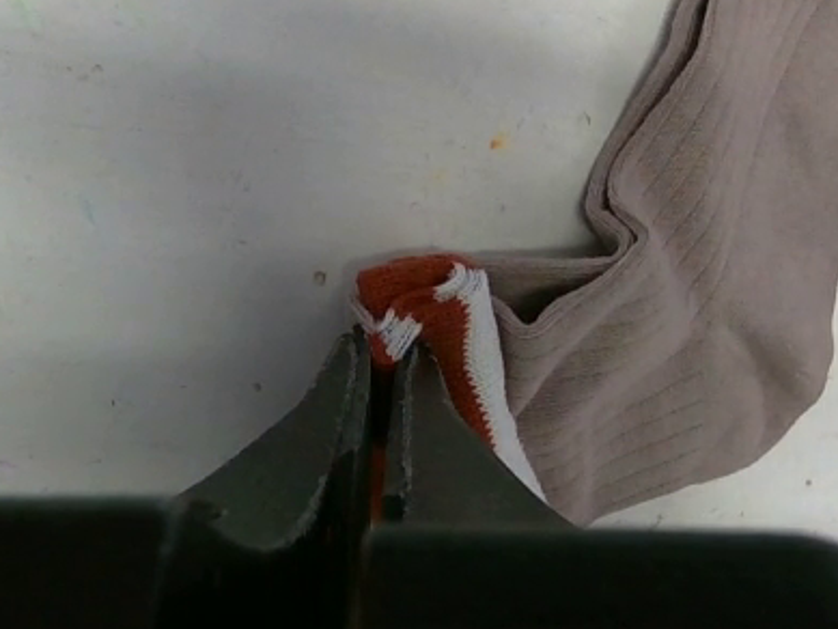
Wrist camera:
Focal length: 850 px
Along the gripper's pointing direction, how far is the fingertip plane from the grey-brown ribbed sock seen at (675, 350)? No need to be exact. about 3 centimeters
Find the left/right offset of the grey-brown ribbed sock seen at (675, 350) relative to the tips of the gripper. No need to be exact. 6 centimeters right
